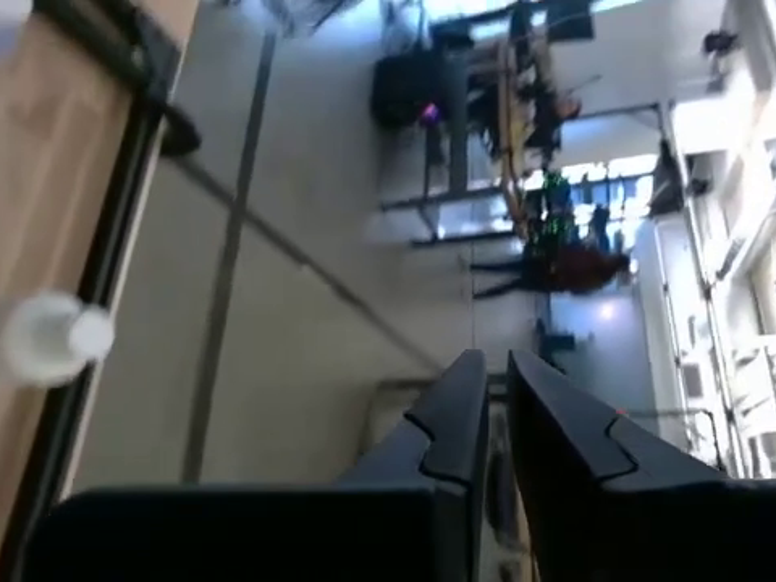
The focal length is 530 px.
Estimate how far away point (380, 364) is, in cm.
302.8
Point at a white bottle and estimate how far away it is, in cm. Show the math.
Location: (20, 345)
Opposite edges: (26, 299), (30, 387)
Span in the image = sqrt((30 - 26)^2 + (387 - 299)^2) = 88 px
Physical span: about 4.8 cm
Distance from the camera = focal length * physical span / span in the image = 530 * 4.8 / 88 = 28.9 cm
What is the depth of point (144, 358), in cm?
151.2
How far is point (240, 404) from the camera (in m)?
1.883
